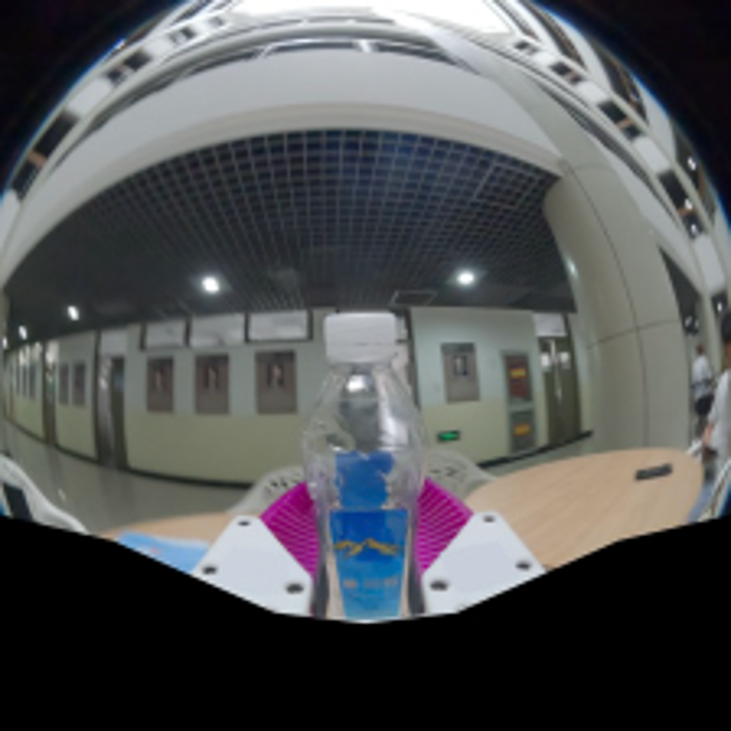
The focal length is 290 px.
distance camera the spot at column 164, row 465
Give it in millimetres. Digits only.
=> 3411
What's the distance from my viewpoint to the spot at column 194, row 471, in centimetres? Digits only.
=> 350.6
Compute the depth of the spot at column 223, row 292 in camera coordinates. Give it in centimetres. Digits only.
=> 308.3
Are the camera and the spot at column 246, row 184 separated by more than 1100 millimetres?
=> Yes
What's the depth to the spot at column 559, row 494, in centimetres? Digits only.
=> 59.1
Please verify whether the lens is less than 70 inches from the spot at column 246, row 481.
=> No
